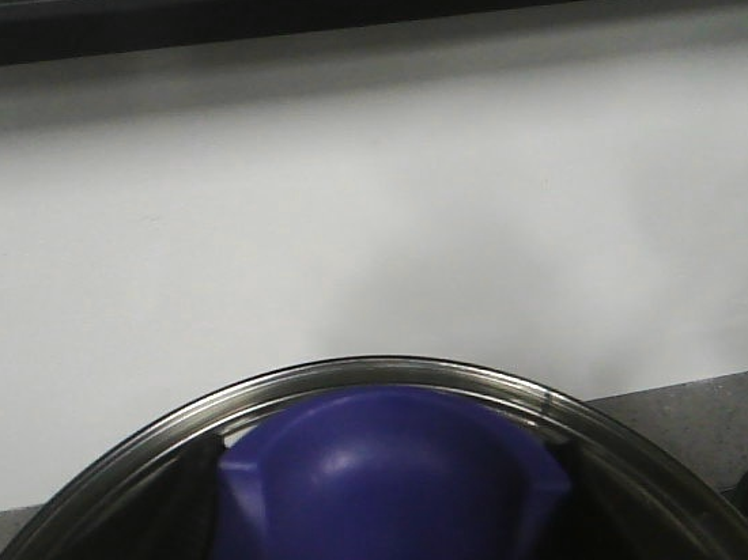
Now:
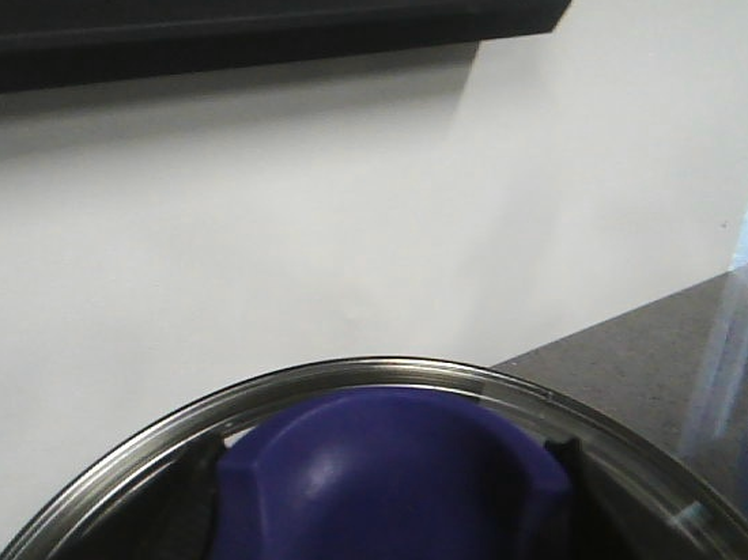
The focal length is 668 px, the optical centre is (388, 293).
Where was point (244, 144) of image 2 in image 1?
[711, 70]
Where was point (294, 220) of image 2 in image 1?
[736, 154]
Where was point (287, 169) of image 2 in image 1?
[746, 98]
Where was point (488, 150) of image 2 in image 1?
out of view
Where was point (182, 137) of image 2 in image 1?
[657, 61]
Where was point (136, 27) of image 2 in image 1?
out of view
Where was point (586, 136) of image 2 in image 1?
out of view
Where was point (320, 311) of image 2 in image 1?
[733, 253]
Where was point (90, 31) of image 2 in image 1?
out of view
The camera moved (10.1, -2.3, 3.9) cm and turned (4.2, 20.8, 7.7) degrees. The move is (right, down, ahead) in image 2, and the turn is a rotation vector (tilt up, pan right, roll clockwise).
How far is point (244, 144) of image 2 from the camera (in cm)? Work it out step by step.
Match in image 1: (711, 70)
Lens distortion: small
Without the rotation = (711, 70) rotated by (-4.2, -20.8, -7.7) degrees = (418, 119)
Shift in x = 418 - 244 = 174 px
Pixels from centre = 418 - 388 = 30 px
Depth = (focal length · move right - pixels from centre · move ahead) / shift = (668 · 10.1 - 30 · 3.9) / 174 = (6746.8 - 117) / 174 = 6629.8 / 174 = 38.1 cm
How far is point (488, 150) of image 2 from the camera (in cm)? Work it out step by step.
Match in image 1: out of view, so can't triangulate
Depth ≈ 49.6 cm
